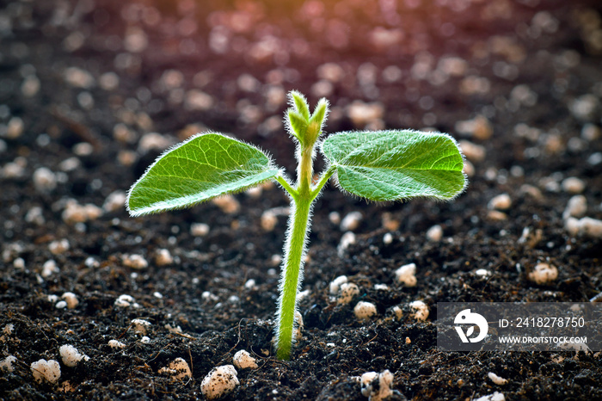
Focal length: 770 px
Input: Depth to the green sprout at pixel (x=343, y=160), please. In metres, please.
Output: 0.178m
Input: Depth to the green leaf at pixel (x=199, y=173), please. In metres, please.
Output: 0.174m
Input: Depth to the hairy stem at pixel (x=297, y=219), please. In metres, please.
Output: 0.178m
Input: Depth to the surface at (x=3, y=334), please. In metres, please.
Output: 0.187m
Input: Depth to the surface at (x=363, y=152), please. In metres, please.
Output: 0.179m
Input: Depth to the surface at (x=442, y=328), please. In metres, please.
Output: 0.195m
